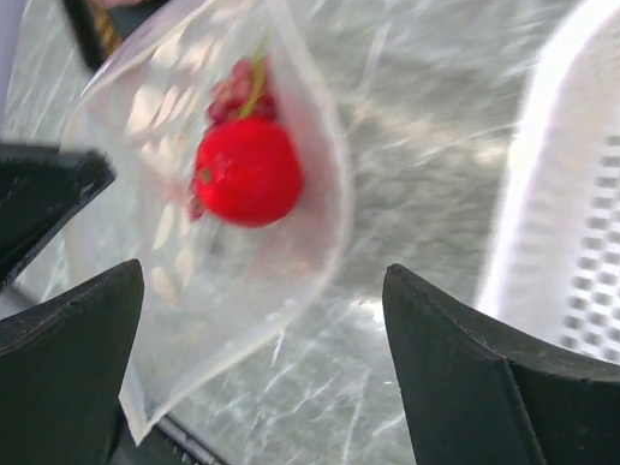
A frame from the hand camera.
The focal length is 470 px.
Q: Could you tell me whether the small red fruit at (x=249, y=179) would fit into a gap 0.04 meters wide?
A: Yes
B: No
A: B: No
Q: At what distance from the camera does the small red fruit at (x=249, y=179) appear?
A: 0.151 meters
B: 0.662 meters
C: 0.316 meters
D: 1.385 meters
A: C: 0.316 meters
